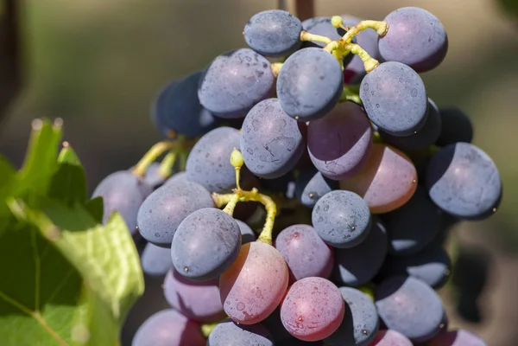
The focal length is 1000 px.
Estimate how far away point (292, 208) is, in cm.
29.5
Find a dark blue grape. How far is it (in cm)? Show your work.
Location: (170, 210)
Opposite edges: (140, 233), (202, 186)
Apparent size = sqrt((202 - 140)^2 + (233 - 186)^2) = 78 px
Real size ≈ 2.1 cm
Distance = focal length * real size / apparent size = 1000 * 2.1 / 78 = 26.9 cm
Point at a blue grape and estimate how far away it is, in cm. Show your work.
Location: (270, 140)
Opposite edges: (267, 99), (274, 177)
Apparent size = sqrt((274 - 267)^2 + (177 - 99)^2) = 78 px
Real size ≈ 2.1 cm
Distance = focal length * real size / apparent size = 1000 * 2.1 / 78 = 26.9 cm
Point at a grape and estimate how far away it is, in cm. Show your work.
Location: (254, 283)
Opposite edges: (237, 322), (270, 246)
Apparent size = sqrt((270 - 237)^2 + (322 - 246)^2) = 83 px
Real size ≈ 2.2 cm
Distance = focal length * real size / apparent size = 1000 * 2.2 / 83 = 26.5 cm
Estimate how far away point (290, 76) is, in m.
0.25
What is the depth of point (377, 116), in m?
0.26
